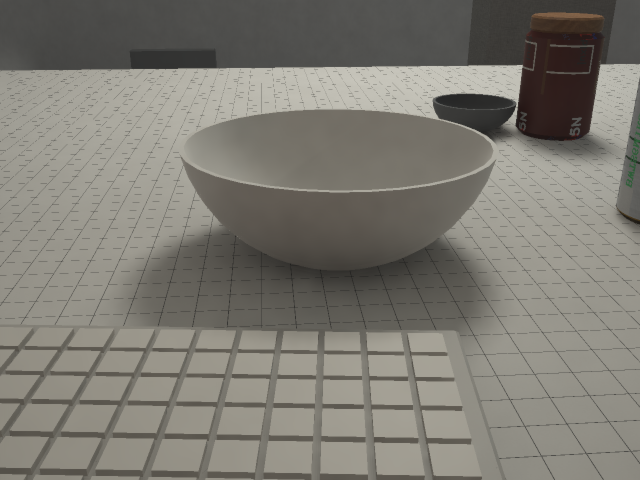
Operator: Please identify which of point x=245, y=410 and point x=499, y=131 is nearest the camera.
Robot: point x=245, y=410
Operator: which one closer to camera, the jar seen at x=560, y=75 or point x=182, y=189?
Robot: point x=182, y=189
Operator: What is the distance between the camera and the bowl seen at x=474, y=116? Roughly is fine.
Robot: 27 inches
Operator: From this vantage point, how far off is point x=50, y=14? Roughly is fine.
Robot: 175 inches
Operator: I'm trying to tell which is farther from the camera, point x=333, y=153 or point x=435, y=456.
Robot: point x=333, y=153
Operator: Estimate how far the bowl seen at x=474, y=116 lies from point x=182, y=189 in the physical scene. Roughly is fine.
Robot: 13 inches
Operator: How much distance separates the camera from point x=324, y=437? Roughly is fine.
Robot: 10 inches
